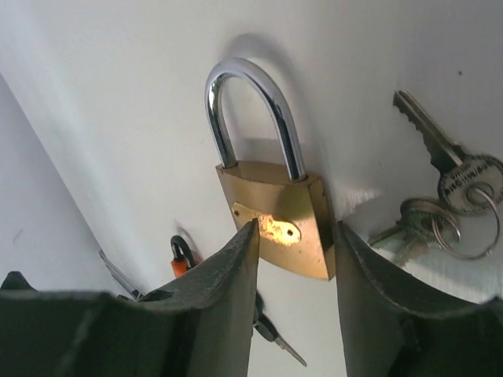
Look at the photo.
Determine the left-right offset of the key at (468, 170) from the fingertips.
right 5.1 centimeters
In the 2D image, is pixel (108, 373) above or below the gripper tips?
below
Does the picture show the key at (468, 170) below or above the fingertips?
above
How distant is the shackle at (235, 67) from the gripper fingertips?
7.1 centimeters
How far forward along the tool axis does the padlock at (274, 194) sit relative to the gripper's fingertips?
0.9 centimeters
